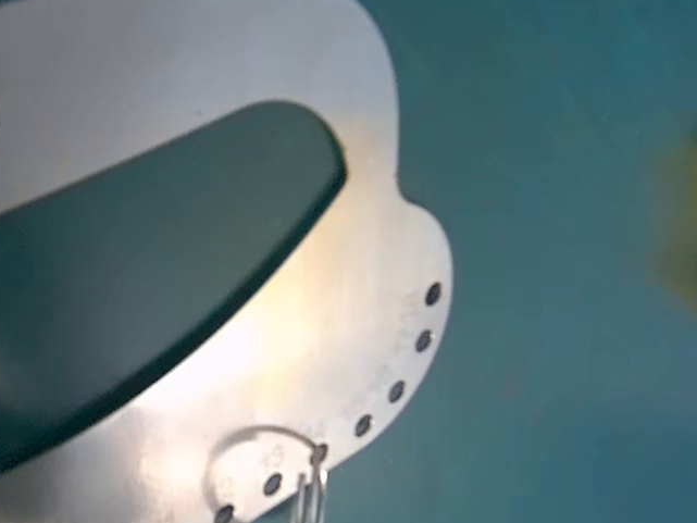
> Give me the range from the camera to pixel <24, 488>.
Roughly 8.8cm.
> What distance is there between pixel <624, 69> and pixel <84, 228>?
Roughly 10.8cm.
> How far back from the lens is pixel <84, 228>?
Roughly 8.1cm.
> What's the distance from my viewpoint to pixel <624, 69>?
Roughly 15.3cm.
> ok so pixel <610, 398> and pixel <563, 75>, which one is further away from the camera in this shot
Pixel <610, 398>.
